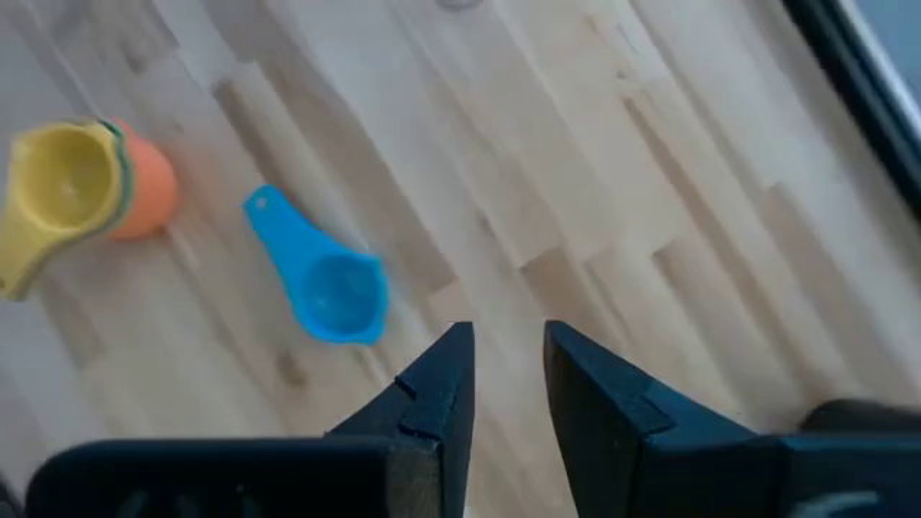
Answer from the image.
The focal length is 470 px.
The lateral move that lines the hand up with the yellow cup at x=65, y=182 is 29.8 centimeters left.
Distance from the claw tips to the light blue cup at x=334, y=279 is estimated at 26.2 centimeters.
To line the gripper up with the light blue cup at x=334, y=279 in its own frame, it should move 11.2 centimeters left and 7.9 centimeters down.
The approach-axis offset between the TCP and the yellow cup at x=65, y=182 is 22.9 centimeters.
